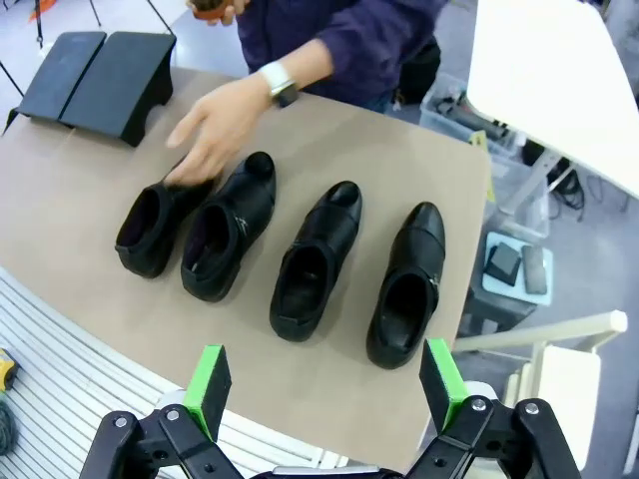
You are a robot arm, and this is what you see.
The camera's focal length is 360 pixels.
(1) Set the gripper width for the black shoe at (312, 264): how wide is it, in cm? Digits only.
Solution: 7
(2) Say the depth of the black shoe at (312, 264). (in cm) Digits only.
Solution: 52
